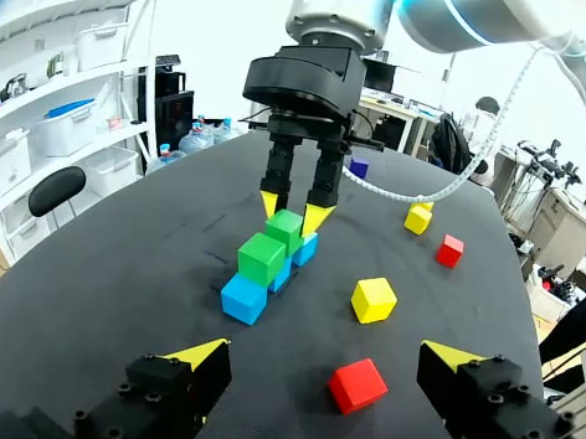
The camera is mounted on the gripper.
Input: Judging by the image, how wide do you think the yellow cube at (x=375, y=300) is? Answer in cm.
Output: 4.3 centimeters.
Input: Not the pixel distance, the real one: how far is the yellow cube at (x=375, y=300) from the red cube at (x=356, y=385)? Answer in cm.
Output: 8.4 centimeters.
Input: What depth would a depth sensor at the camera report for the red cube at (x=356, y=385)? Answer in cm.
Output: 16.5 centimeters.
